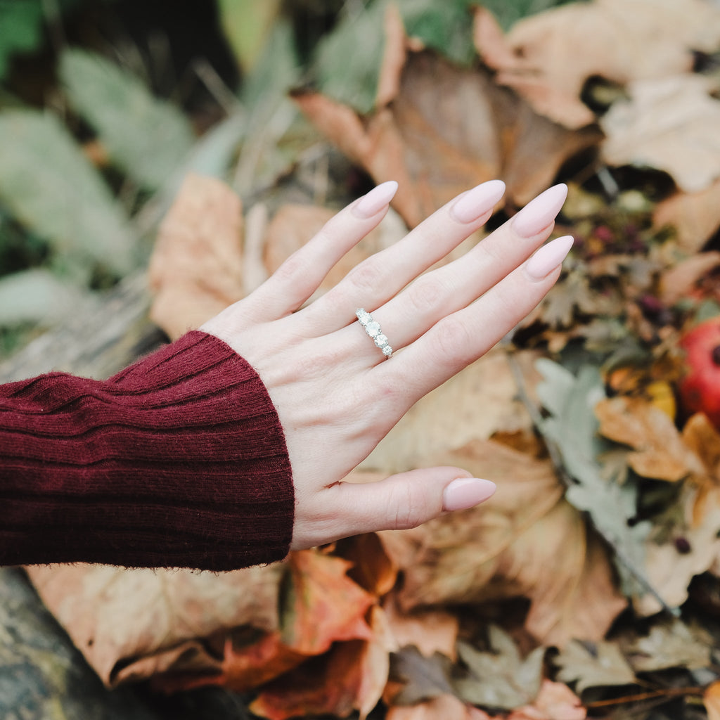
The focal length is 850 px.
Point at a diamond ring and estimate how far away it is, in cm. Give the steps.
Position in the image: (373, 331)
Opposite edges: (358, 308), (391, 356)
Span in the image = sqrt((391 - 358)^2 + (356 - 308)^2) = 58 px
Real span ≈ 1.9 cm
Depth = focal length * real span / span in the image = 850 * 1.9 / 58 = 27.8 cm
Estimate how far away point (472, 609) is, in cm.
28.0
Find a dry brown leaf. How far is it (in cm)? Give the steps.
Position in the image: (446, 133)
Opposite edges: (297, 103), (597, 142)
Span in the image = sqrt((597 - 297)^2 + (142 - 103)^2) = 303 px
Real span ≈ 11.5 cm
Depth = focal length * real span / span in the image = 850 * 11.5 / 303 = 32.3 cm
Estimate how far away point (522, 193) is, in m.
0.32
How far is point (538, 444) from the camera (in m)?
0.28
